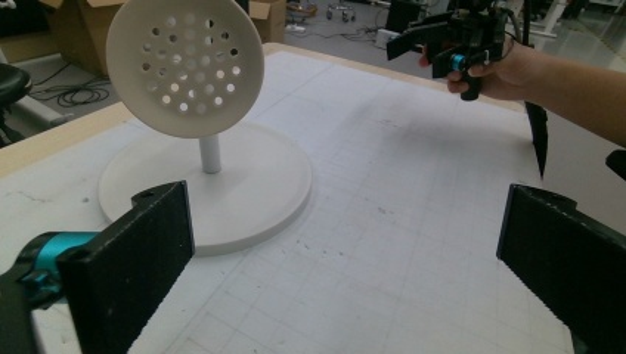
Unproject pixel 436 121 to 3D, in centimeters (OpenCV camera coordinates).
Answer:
(19.8, -8.6, 50.5)

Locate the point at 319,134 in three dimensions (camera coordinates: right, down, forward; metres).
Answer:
(0.011, -0.056, 0.435)

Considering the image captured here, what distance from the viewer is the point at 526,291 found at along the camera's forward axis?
260mm

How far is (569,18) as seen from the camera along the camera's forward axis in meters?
3.930

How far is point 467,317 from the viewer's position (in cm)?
23.6

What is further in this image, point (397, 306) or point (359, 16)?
point (359, 16)

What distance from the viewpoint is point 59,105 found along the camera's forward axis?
5.308 ft

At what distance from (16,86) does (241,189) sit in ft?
3.237

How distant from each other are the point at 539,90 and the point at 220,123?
39.8cm

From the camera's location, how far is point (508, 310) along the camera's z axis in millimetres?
244

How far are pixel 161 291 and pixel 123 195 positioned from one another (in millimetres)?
250

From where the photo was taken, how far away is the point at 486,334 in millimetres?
227

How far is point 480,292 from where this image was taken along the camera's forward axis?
255 mm

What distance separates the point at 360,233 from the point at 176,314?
16.4 centimetres

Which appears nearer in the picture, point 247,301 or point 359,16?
point 247,301

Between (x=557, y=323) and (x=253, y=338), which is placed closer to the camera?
(x=253, y=338)

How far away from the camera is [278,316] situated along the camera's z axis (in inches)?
8.74

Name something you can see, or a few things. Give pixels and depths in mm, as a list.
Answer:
- stand [210, 180]: 316 mm
